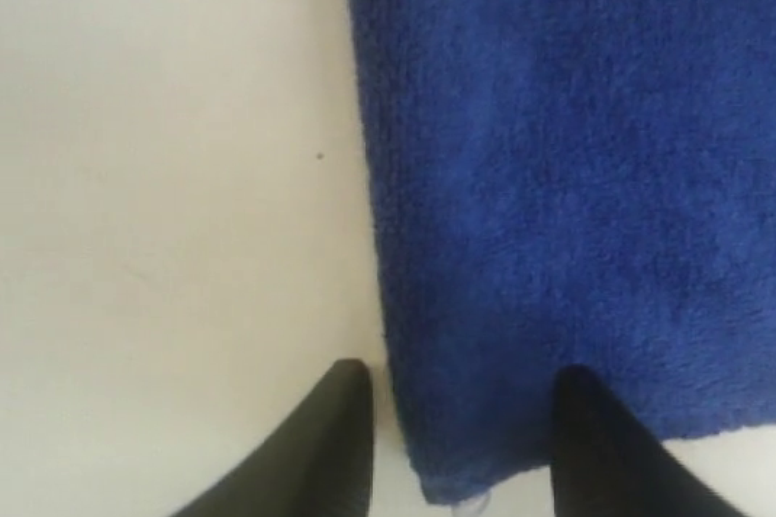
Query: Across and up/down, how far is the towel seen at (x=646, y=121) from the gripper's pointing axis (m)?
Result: Right: 0.033 m and up: 0.045 m
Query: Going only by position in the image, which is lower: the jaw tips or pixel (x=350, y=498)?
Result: Pixel (x=350, y=498)
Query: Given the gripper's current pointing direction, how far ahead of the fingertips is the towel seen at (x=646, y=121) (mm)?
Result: 23 mm
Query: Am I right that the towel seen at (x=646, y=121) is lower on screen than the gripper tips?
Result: No
